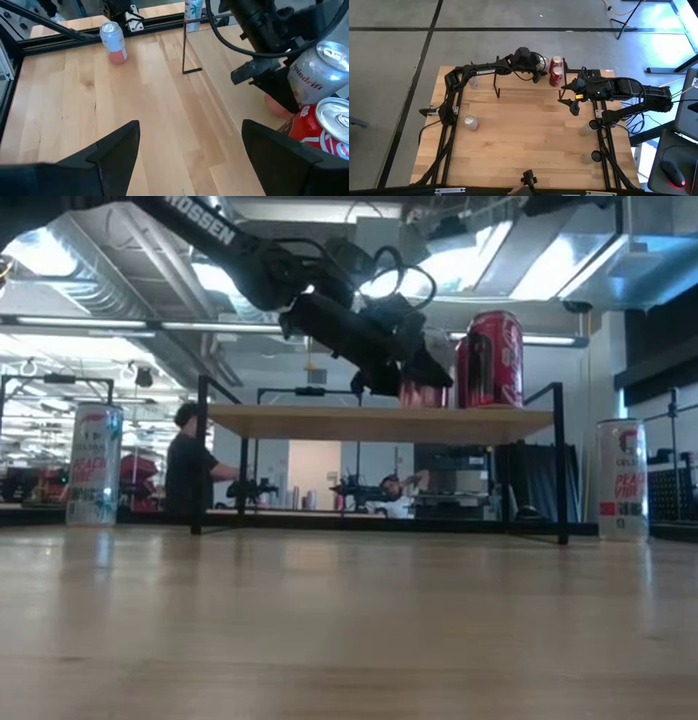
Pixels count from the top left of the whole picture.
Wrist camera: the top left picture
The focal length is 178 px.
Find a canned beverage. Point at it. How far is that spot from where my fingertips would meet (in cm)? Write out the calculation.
Where the fingertips would meet: pixel (191, 127), depth ≈ 10.9 cm
Canned beverage: pixel (313, 71), depth ≈ 22.2 cm
Ahead = object depth − fingertip depth = 22.2 − 10.9 = 11.3 cm
Right of the fingertips ≈ 16.6 cm
Down from the fingertips ≈ -5.2 cm
Distance = √(ahead² + right² + down²) = √(11.3² + 16.6² + (-5.2)²) = 20.7 cm
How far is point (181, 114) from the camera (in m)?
0.482
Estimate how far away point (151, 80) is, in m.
0.554
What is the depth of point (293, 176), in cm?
6.8
